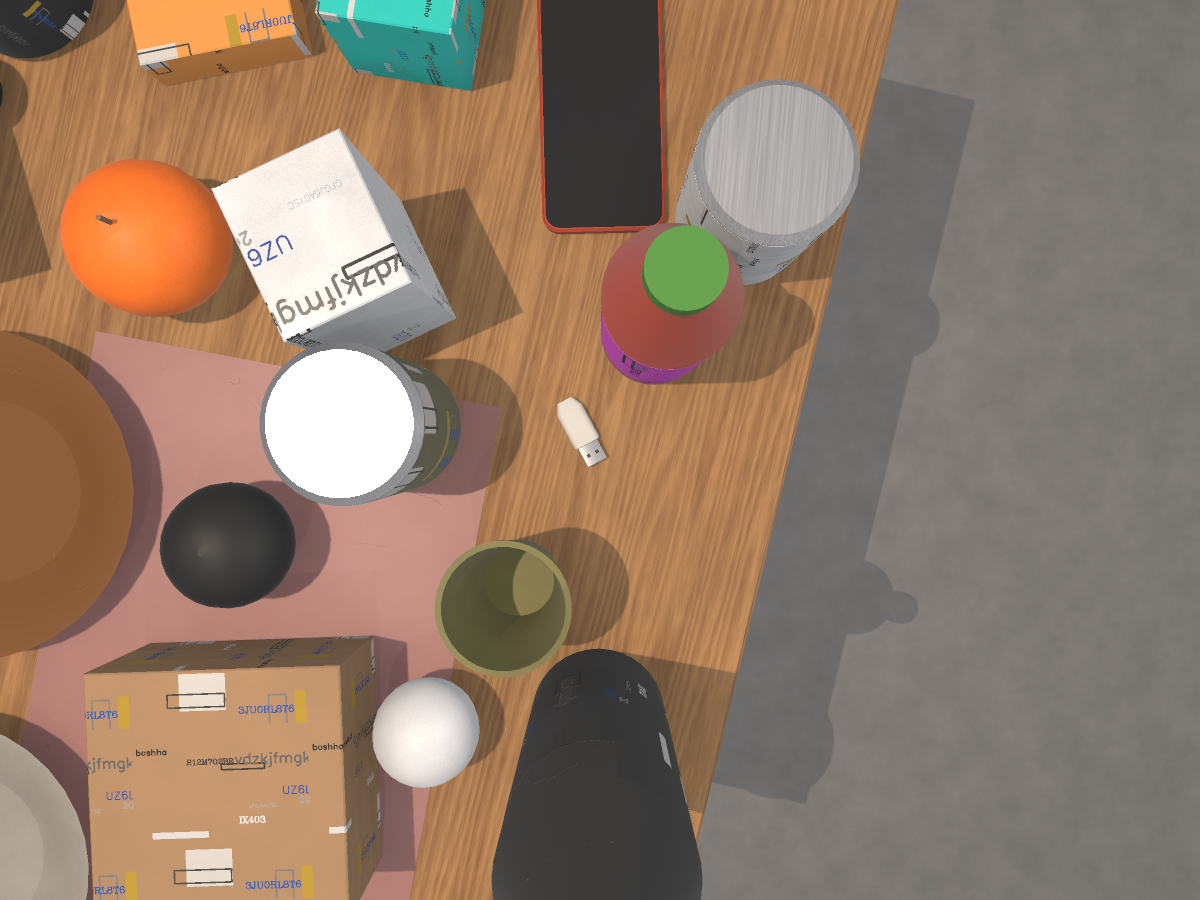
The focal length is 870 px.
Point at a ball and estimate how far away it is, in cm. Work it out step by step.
Pixel: (227, 545)
Opposite edges: (228, 482), (228, 607)
Apparent span = 607 - 482 = 125 px
Actual span ≈ 6.4 cm
Depth = focal length * actual span / apparent span = 870 * 6.4 / 125 = 44.5 cm
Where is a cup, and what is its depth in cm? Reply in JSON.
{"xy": [503, 608], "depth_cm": 49.4}
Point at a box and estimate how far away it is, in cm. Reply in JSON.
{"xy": [234, 770], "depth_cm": 43.2}
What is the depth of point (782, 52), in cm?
49.2
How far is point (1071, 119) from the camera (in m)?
1.387
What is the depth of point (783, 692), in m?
1.402
